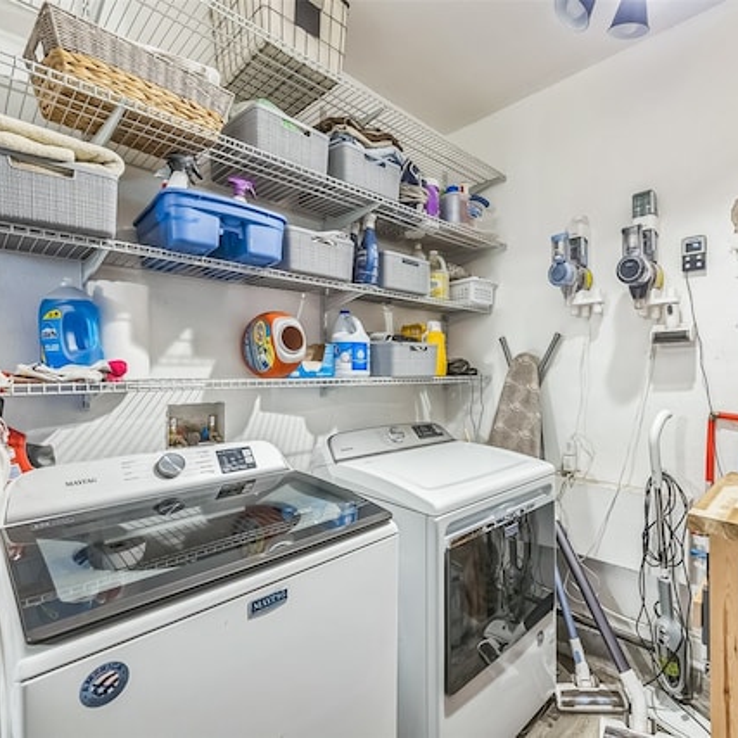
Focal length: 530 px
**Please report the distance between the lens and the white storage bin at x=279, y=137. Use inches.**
57.1

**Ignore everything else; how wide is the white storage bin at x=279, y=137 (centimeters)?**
27.7

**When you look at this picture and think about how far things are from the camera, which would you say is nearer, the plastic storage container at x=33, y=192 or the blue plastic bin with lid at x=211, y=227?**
plastic storage container

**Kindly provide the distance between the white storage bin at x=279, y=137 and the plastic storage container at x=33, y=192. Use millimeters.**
596

